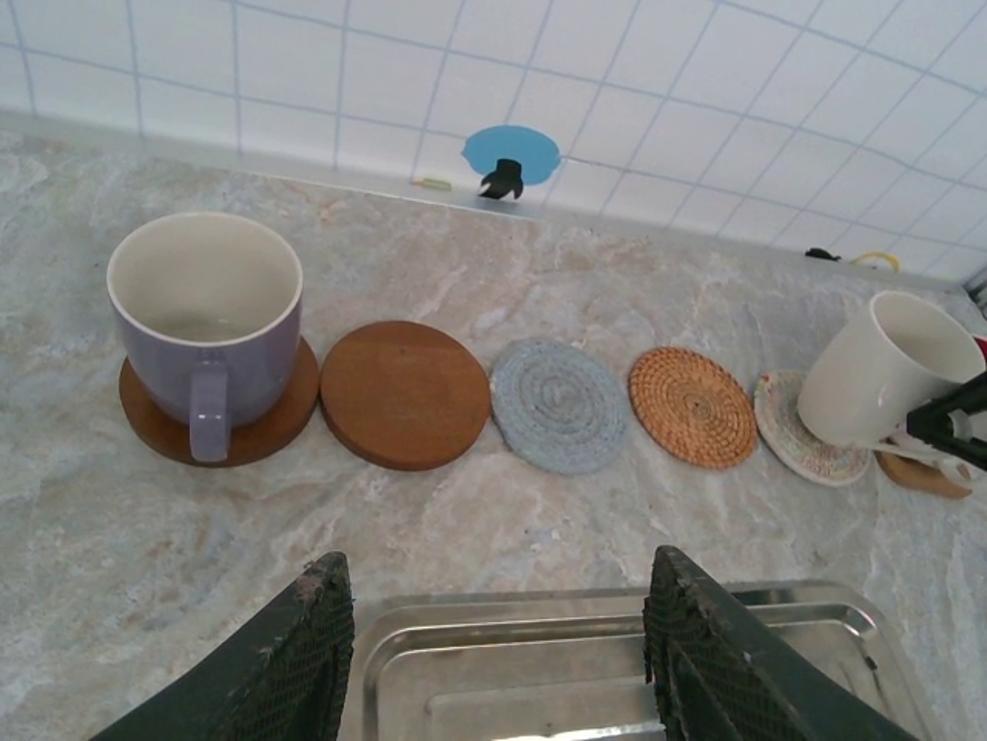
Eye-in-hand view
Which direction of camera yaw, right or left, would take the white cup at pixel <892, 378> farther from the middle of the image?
left

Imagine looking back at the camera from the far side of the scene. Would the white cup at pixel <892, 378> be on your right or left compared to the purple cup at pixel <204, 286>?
left

